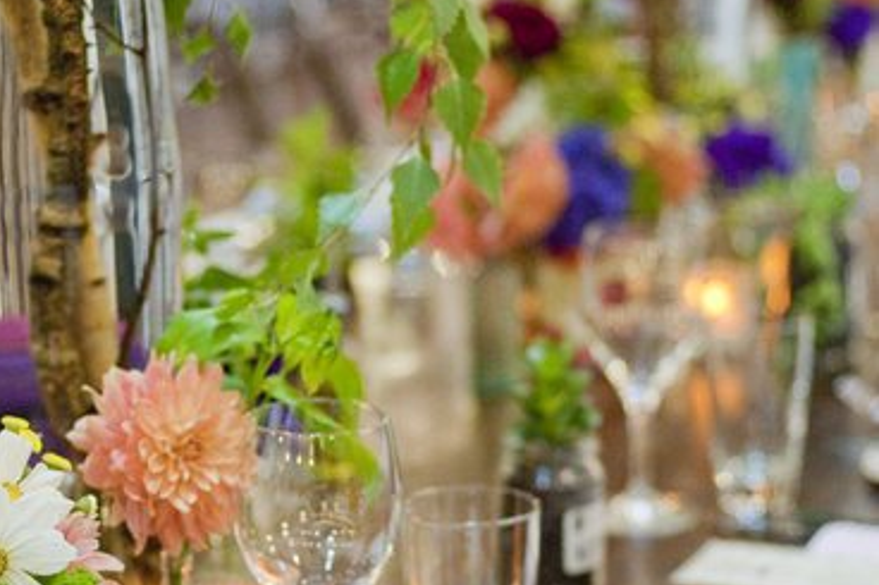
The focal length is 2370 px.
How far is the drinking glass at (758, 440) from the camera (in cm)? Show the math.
Edges: (758, 323), (758, 535)
Real size ≈ 17.2 cm
Apparent size = 535 - 323 = 212 px
Distance from the camera = focal length · real size / apparent size = 2370 · 17.2 / 212 = 192.3 cm
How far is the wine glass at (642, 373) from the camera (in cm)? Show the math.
Edges: (618, 227), (678, 532)
Real size ≈ 26.1 cm
Apparent size = √((678 - 618)² + (532 - 227)²) = 311 px
Distance from the camera = focal length · real size / apparent size = 2370 · 26.1 / 311 = 198.9 cm
